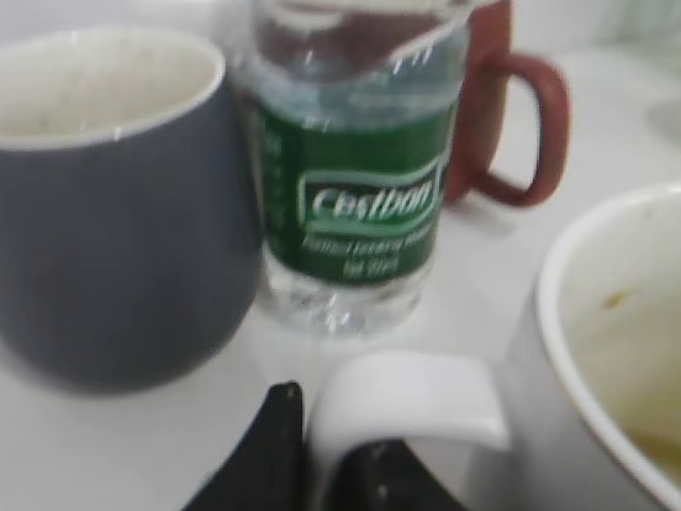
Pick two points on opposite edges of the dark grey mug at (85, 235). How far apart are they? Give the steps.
Physical size ≈ 11.0 cm
Opposite edges: (85, 31), (85, 380)
Size in the image = 380 − 31 = 349 px
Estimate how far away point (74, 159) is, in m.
0.140
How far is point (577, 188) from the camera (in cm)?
27.3
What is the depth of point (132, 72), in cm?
20.0
